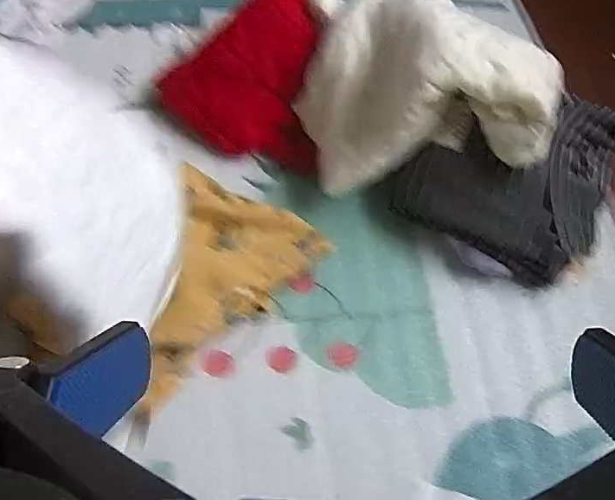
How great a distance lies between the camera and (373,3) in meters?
0.622

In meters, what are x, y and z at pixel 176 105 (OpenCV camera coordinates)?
(-0.137, -0.147, 0.645)

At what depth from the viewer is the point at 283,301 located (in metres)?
0.564

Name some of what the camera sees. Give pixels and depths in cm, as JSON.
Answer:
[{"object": "dark striped garment", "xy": [527, 191], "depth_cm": 56.2}, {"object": "yellow printed garment", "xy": [241, 260], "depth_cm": 53.9}, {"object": "red garment", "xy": [250, 70], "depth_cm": 63.6}, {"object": "play mat", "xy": [397, 286], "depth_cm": 58.2}, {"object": "cream garment", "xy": [414, 79], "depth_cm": 53.2}]

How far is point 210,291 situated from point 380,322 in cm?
14.9

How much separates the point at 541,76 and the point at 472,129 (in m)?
0.081

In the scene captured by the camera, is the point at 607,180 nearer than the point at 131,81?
Yes

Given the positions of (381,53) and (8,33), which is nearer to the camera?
(381,53)

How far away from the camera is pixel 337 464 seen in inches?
19.33

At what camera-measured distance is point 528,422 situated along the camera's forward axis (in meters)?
0.517

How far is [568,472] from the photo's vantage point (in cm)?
49.4

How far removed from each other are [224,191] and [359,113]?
14.5 cm

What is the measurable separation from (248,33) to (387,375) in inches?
14.64

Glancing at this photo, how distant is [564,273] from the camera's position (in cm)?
60.1

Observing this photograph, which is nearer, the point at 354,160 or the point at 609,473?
the point at 609,473

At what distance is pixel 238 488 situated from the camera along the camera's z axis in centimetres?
47.4

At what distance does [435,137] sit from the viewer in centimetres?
57.3

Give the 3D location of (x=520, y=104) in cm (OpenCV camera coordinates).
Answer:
(18.2, -12.3, 52.0)
